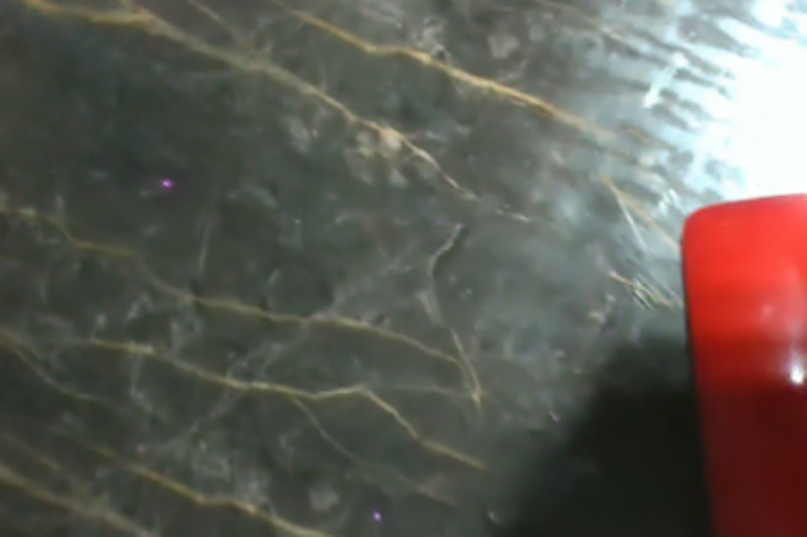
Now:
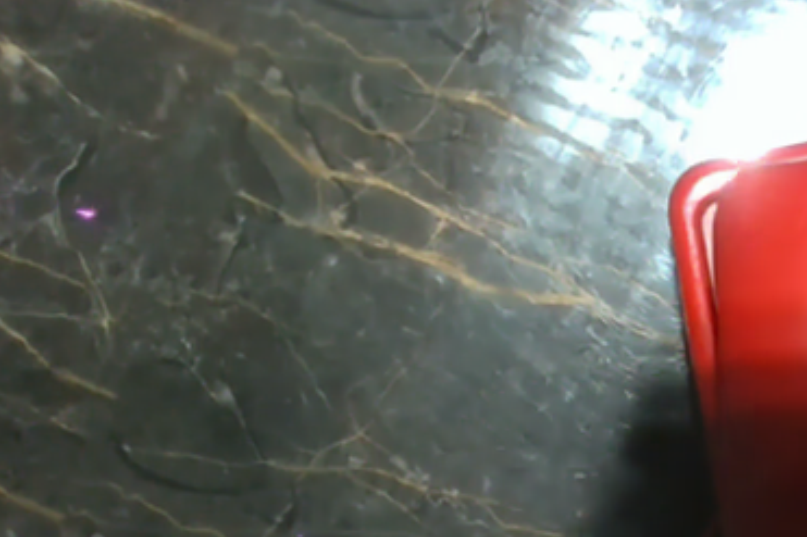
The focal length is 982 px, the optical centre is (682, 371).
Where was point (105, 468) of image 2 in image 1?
[471, 534]
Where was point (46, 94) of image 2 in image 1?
[424, 177]
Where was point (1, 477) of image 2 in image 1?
out of view
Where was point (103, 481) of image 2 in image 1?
out of view
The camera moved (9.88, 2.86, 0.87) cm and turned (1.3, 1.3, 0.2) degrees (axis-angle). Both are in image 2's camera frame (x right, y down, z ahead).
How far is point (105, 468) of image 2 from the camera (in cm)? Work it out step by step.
In image 1: (471, 534)
Lens distortion: small
With the camera's turn undone = (471, 534) rotated by (-1.3, -1.3, -0.2) degrees = (447, 559)
Disparity in x = 447 − 105 = 342 px
Pixels from centre = 447 − 682 = -235 px
Depth = (focal length × move right − pixels from centre × move ahead) ÷ disparity = (982 × 9.88 − (-235) × 0.87) ÷ 342 = (9702.16 − (-204.45)) ÷ 342 = 9906.61 ÷ 342 = 29.0 cm
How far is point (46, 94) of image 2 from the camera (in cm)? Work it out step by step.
In image 1: (424, 177)
Lens distortion: small
With the camera's turn undone = (424, 177) rotated by (-1.3, -1.3, -0.2) degrees = (401, 200)
Disparity in x = 401 − 46 = 355 px
Pixels from centre = 401 − 682 = -281 px
Depth = (focal length × move right − pixels from centre × move ahead) ÷ disparity = (982 × 9.88 − (-281) × 0.87) ÷ 355 = (9702.16 − (-244.47)) ÷ 355 = 9946.63 ÷ 355 = 28.0 cm
